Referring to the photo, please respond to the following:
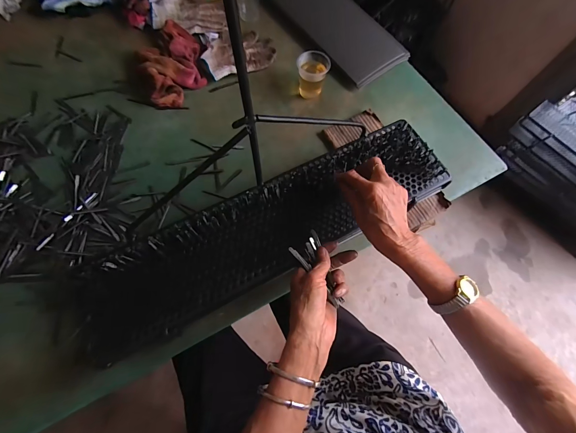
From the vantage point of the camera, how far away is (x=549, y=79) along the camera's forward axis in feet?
3.567

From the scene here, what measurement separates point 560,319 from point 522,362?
3.722 feet

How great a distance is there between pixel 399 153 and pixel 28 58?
0.802 m

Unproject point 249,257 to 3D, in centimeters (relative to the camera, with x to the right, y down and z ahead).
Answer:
(-5.8, 6.2, 42.0)

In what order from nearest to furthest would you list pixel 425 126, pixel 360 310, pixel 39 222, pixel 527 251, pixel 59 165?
pixel 39 222, pixel 59 165, pixel 425 126, pixel 360 310, pixel 527 251

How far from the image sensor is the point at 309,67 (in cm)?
57.6

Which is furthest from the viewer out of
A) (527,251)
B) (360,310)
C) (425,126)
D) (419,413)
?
(527,251)

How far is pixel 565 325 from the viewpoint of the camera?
1.082m

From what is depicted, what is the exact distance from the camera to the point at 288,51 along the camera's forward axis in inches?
25.84

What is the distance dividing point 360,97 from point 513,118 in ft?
3.568

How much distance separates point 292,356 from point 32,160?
589 millimetres

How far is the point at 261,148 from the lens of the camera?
22.56 inches

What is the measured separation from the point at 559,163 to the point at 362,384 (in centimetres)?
112.9

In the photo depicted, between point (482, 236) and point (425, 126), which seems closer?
point (425, 126)

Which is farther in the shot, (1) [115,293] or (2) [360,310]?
(2) [360,310]

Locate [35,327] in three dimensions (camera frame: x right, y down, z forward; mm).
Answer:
(-398, 175, 440)

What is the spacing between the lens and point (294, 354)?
0.300 m

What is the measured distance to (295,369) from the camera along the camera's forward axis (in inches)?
11.65

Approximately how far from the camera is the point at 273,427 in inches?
10.96

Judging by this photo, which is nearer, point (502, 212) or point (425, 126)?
point (425, 126)

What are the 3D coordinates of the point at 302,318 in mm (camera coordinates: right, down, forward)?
(17, 114, 314)

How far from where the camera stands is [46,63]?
0.611 meters

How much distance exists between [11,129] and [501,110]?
172.3 centimetres
